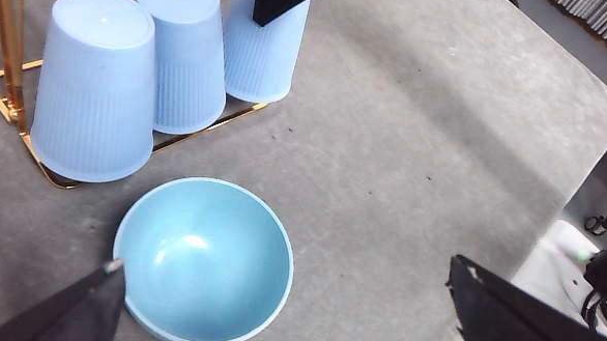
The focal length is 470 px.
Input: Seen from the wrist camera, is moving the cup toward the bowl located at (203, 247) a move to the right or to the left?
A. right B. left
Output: A
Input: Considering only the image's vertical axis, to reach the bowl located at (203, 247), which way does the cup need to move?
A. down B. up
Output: A
